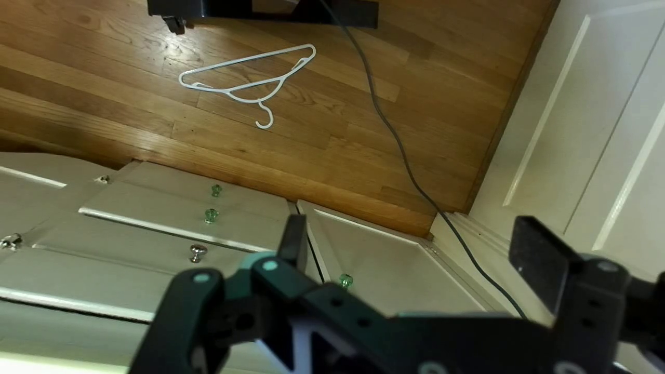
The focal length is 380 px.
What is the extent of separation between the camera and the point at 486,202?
4.612 ft

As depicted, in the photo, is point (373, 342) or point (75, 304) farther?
point (75, 304)

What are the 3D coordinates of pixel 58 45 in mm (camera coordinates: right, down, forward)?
(-769, -397, 1062)

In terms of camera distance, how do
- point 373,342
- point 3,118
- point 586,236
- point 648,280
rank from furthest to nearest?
1. point 3,118
2. point 586,236
3. point 648,280
4. point 373,342

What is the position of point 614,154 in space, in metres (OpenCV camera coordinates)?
(0.683, -0.085, 0.935)

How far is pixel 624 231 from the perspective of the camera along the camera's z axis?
0.858 meters

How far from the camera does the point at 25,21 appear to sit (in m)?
1.029

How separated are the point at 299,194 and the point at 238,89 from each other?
0.404 m

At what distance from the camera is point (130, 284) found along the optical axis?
1.814 feet

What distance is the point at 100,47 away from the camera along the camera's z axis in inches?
42.66

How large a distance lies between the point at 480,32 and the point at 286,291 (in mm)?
1427

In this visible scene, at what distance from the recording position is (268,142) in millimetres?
1267

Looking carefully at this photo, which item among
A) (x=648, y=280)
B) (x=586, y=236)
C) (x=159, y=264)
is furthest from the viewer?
(x=586, y=236)

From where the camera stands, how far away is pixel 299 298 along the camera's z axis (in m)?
0.093

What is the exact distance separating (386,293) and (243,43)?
2.753 ft

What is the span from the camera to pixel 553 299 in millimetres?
131

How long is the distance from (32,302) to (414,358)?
0.566 metres

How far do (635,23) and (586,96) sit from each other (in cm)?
20.0

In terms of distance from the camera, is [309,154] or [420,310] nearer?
[420,310]

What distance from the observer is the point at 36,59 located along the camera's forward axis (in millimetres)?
1060

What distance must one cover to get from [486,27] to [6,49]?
4.752ft

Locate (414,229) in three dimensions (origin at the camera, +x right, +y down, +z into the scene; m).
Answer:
(0.309, 0.161, 1.481)

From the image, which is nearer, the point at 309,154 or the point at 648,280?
the point at 648,280
